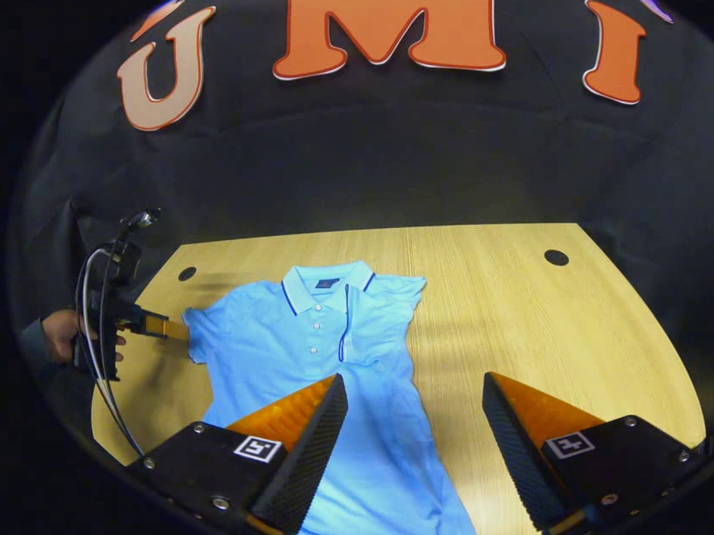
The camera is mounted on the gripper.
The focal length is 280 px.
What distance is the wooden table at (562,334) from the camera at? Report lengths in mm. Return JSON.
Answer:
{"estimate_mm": 299}
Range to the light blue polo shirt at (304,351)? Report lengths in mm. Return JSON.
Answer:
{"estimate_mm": 362}
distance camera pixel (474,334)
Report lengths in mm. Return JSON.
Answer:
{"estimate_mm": 340}
